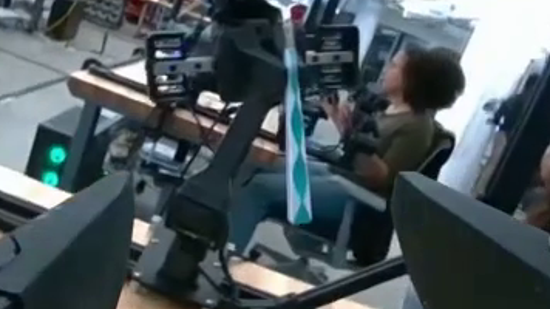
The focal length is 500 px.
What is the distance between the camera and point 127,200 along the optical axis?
0.096m

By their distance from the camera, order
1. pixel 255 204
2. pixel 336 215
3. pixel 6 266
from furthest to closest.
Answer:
pixel 336 215 > pixel 255 204 > pixel 6 266

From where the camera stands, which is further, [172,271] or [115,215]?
[172,271]

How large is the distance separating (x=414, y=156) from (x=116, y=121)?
1216mm

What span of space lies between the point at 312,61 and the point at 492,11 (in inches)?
206.36

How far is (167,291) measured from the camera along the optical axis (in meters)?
0.713

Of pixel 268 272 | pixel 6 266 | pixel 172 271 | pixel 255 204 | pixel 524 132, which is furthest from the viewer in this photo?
pixel 255 204

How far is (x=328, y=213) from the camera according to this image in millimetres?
2054

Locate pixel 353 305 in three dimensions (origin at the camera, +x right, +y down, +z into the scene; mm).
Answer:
(134, 264, 924)

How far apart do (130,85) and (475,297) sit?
1.897 metres

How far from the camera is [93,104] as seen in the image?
5.975ft

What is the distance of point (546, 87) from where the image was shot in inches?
25.62

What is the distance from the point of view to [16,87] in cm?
408.3

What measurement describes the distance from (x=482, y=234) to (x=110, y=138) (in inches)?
88.41

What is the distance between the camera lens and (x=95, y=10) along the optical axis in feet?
18.651

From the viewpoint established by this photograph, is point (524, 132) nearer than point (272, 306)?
Yes

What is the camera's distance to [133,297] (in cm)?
69.8

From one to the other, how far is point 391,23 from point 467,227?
5410 millimetres

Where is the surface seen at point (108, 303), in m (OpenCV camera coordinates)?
(-0.030, 0.027, 0.089)

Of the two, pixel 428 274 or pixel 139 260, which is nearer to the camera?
pixel 428 274

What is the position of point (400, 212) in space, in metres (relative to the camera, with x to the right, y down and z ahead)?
(0.026, 0.012, 0.107)

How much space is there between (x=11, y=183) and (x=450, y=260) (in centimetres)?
86.9

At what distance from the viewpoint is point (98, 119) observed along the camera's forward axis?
74.58 inches
